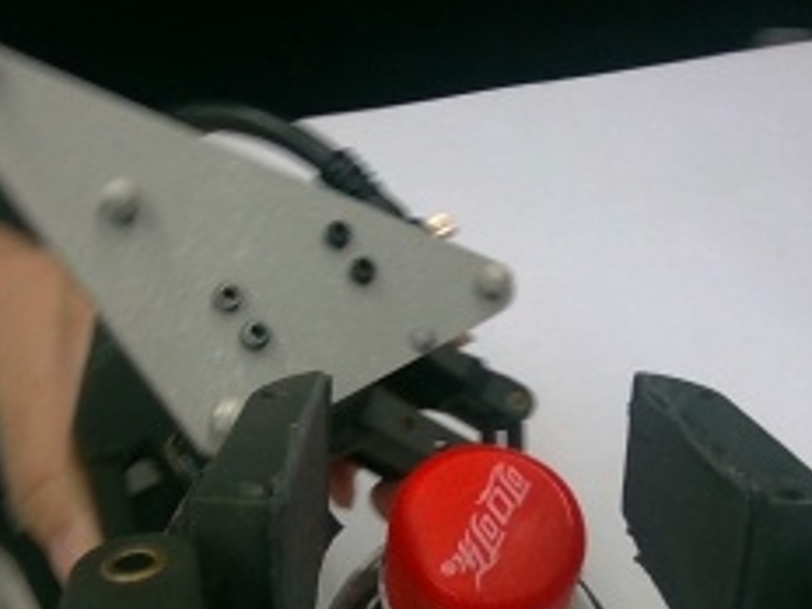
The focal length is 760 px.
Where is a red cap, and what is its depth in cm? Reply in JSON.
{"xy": [484, 554], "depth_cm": 9.4}
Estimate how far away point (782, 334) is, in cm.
38.2
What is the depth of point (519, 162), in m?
0.47
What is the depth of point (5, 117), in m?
0.13
